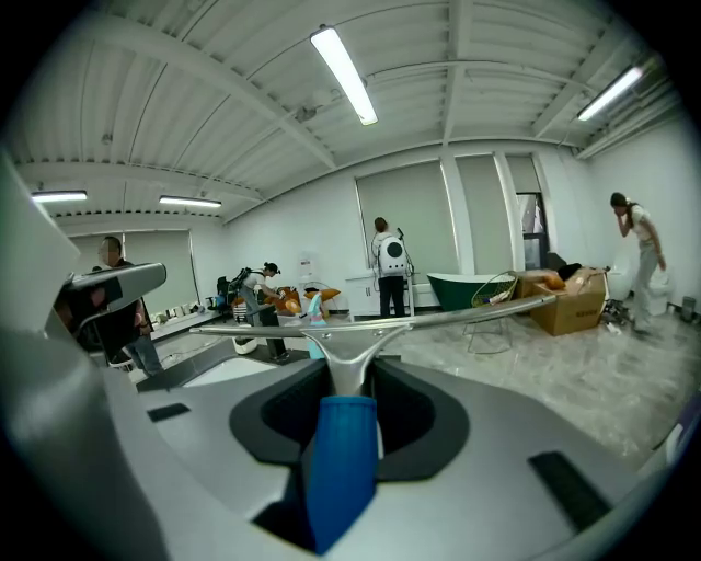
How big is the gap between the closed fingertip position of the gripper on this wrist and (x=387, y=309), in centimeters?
210.6

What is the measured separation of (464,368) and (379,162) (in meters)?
3.134

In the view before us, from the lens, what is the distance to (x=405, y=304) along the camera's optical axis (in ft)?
7.489

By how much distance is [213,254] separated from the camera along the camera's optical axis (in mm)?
3764

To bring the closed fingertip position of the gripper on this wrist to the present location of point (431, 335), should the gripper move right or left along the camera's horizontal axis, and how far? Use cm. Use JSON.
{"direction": "right", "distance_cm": 98.2}

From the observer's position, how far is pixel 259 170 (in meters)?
2.393

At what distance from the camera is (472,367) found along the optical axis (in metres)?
1.122

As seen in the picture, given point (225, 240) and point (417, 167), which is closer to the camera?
point (417, 167)

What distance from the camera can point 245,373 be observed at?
1.513 feet

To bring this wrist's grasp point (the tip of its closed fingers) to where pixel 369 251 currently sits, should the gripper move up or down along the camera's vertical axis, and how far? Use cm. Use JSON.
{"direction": "up", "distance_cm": 52.8}

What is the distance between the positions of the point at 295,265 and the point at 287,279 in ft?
1.313

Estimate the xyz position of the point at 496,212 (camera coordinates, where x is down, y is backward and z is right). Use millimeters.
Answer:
(-1069, -2040, 2359)

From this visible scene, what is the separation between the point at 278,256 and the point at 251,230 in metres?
1.160

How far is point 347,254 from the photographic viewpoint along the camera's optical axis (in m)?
2.976

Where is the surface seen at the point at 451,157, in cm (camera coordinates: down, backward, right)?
(-196.3, -207.3, 164.5)

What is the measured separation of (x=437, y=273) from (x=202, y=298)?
545.2cm

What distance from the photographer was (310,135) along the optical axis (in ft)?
5.838

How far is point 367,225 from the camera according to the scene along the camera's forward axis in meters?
2.848

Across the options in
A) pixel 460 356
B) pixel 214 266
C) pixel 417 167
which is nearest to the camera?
pixel 460 356

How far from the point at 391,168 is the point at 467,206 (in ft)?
4.586

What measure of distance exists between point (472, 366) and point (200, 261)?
5.625 metres

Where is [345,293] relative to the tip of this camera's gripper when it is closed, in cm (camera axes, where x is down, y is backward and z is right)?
(22.1, -295.3, -7.8)

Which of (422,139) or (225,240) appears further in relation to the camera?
(225,240)

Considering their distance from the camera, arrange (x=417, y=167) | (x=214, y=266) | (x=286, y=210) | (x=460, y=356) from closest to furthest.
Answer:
(x=460, y=356) < (x=417, y=167) < (x=286, y=210) < (x=214, y=266)

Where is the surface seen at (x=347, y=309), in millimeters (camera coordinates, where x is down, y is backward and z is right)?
(591, -3096, -45)

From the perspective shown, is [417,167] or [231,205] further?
[231,205]

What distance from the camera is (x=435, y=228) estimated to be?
97.67 inches
